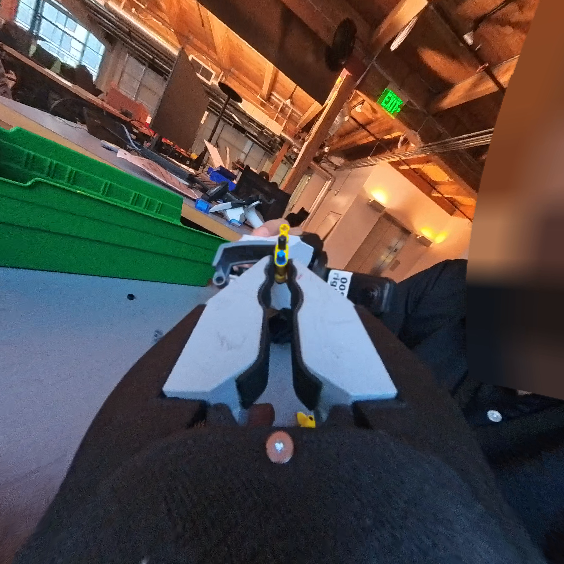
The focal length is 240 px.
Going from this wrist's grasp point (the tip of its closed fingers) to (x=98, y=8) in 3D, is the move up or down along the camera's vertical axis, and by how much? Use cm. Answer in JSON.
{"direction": "up", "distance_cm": 541.4}

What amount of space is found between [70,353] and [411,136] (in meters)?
4.853

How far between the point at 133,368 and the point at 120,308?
25.1 cm

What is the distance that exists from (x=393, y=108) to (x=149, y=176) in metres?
4.128

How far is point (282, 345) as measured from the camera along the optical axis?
0.405 m

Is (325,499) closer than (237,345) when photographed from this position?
Yes

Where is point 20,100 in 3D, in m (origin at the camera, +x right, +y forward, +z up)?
(-2.631, 2.382, 1.823)

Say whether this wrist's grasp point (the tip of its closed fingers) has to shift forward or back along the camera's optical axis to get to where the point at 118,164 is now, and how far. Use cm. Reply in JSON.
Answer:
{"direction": "forward", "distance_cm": 40.4}

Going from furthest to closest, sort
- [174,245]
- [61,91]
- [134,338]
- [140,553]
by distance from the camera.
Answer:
[61,91] → [174,245] → [134,338] → [140,553]

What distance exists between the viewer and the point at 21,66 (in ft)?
7.672

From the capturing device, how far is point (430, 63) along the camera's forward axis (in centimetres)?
313.6

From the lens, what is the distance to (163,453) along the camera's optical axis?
0.160ft

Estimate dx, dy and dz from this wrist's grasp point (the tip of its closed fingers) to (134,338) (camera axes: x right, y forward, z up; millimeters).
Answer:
(-154, 96, -74)

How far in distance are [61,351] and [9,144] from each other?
1.072 ft

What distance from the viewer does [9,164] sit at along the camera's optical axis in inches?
12.88

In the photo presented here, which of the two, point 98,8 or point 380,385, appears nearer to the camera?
point 380,385

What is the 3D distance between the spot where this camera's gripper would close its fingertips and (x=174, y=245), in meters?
0.245

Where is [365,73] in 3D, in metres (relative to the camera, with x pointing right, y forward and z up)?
(1.188, 3.352, 2.949)

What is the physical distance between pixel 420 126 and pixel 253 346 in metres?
4.859

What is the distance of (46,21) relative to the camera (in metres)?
4.496

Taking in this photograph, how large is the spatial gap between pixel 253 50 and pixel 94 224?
21.311 feet

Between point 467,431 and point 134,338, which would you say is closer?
point 467,431

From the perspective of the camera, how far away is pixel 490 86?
2.635 m

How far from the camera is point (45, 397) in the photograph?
16.4cm

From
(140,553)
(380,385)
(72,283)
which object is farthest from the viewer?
(72,283)

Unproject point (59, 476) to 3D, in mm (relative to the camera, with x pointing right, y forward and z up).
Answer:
(-127, 135, -111)

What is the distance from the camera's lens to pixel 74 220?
248 mm
